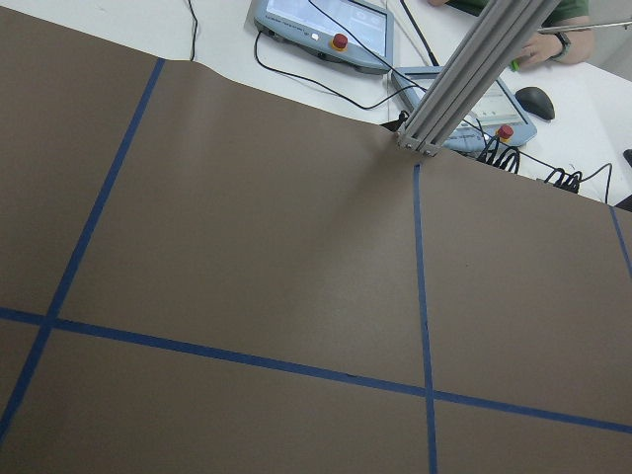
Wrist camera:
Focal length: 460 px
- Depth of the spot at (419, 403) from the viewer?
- about 50.7 cm
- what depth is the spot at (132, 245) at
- about 48.9 cm
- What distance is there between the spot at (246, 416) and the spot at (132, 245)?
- about 21.3 cm
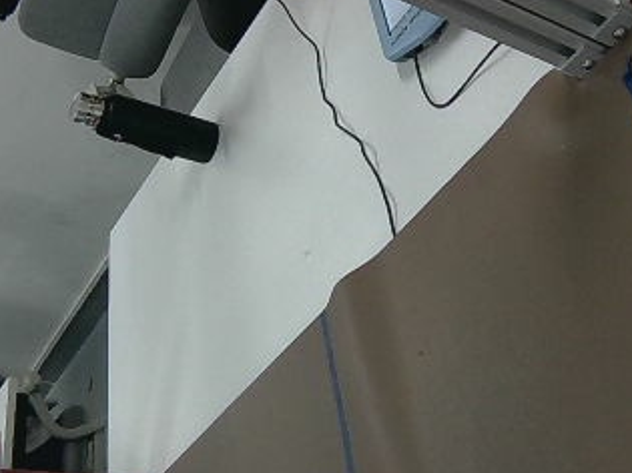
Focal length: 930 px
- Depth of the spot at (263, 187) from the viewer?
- about 131.7 cm
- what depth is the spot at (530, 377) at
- about 65.2 cm
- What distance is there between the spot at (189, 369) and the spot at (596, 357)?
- about 87.5 cm
